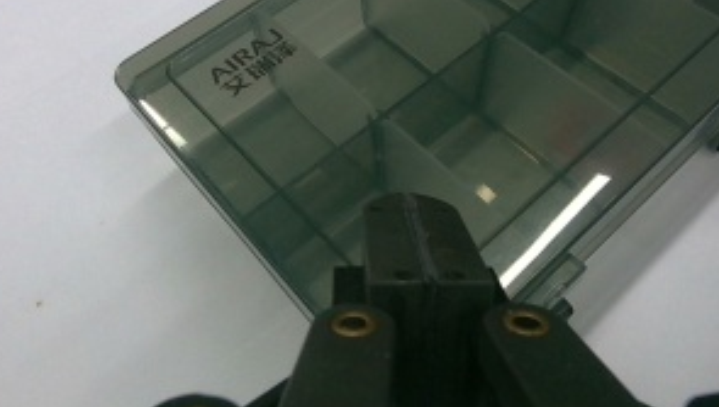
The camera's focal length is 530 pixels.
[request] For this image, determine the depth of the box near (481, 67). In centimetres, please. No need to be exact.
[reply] 17
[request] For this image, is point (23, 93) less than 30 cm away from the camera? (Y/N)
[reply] Y.
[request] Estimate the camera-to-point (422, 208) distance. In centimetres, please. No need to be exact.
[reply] 11
